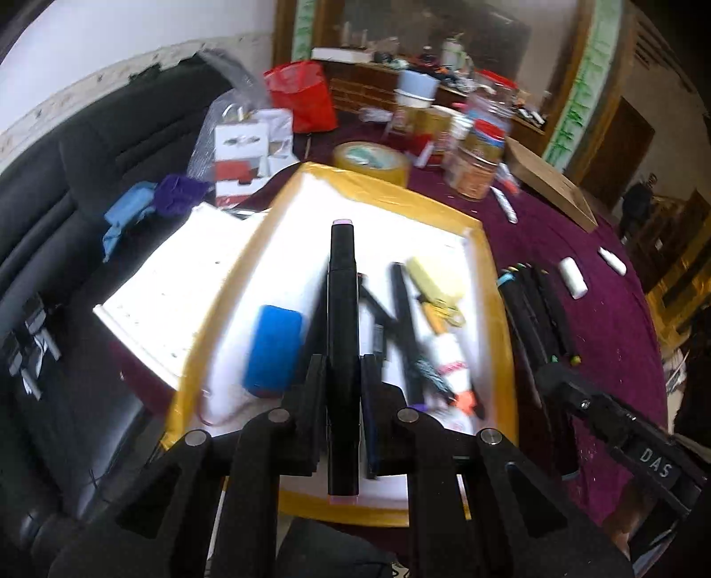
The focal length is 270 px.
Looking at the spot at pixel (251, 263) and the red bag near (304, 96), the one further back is the red bag near (304, 96).
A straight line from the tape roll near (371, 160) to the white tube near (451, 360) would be 11 inches long.
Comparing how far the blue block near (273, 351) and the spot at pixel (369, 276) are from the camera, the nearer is the blue block near (273, 351).
